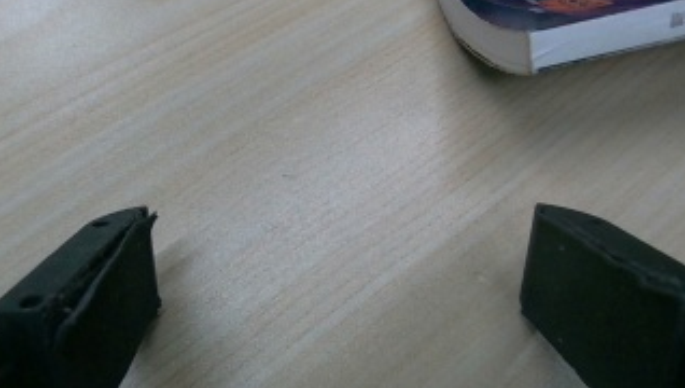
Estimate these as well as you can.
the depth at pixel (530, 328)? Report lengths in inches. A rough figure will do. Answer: roughly 4 in
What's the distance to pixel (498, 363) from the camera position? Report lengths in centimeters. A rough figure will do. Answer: roughly 10 cm
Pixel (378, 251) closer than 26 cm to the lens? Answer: yep
